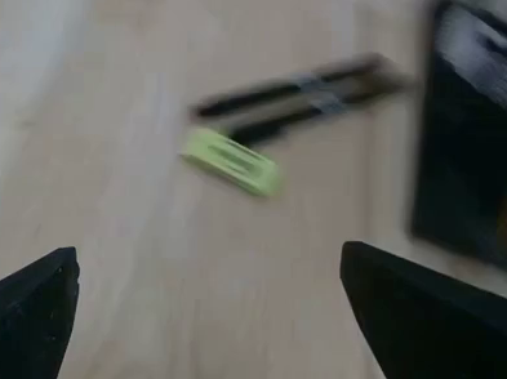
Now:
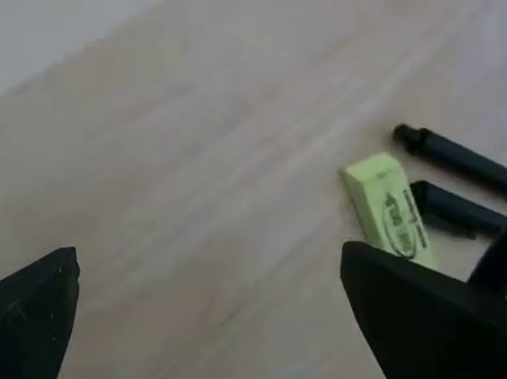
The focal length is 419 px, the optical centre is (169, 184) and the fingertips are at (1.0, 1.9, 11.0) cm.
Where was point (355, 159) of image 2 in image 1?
[183, 142]
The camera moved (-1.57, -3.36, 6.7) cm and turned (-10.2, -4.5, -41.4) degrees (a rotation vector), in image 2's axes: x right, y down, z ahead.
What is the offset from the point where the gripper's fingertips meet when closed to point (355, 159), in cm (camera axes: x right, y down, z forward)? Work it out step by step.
Match in image 1: (183, 142)
Lens distortion: small
Without the rotation = (183, 142) rotated by (10.2, 4.5, 41.4) degrees = (266, 103)
Disparity in x = 266 - 355 = -89 px
Pixels from centre = 266 - 169 = 97 px
Depth = (focal length · move right - pixels from centre · move ahead) / disparity = (419 · (-1.57) - 97 · 6.7) / (-89) = (-657.83 - 649.9) / (-89) = -1307.73 / (-89) = 14.7 cm
Right of the camera = (x - centre x) · depth / focal length = (355 - 169) · 14.7 / 419 = 6.5 cm
Down from the camera = (y - centre y) · depth / focal length = (159 - 184) · 14.7 / 419 = -0.9 cm
From the fingertips = (right, down, depth) - fingertips = (6.5, -0.9, 14.7) - (1.0, 1.9, 11.0) = (5.5, -2.8, 3.7) cm
Between the fingers? no
